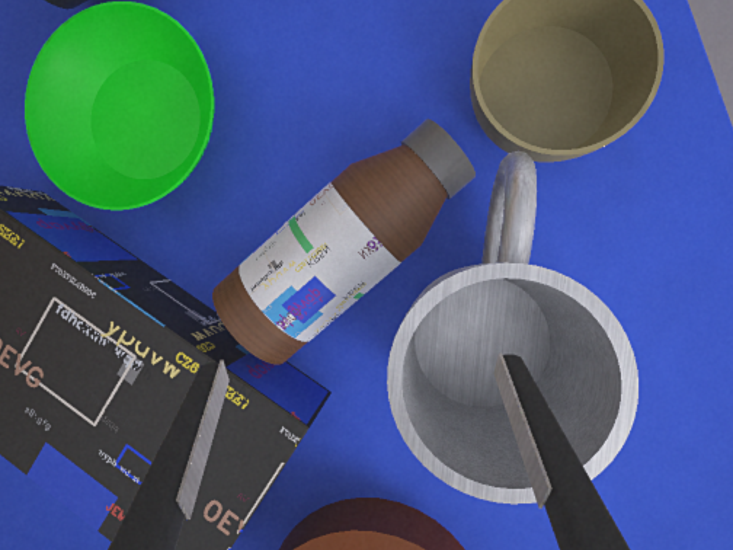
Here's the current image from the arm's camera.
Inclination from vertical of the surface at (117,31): 40 deg
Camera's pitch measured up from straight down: 8 deg
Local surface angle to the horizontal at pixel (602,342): 88 deg
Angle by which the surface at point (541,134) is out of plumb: 90 deg
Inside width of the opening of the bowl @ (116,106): 8.7 cm
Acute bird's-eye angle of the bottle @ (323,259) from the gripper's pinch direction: 39 deg
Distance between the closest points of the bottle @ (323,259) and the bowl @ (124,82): 4.3 cm
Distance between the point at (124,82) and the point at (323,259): 14.1 cm
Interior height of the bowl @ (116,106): 1.9 cm
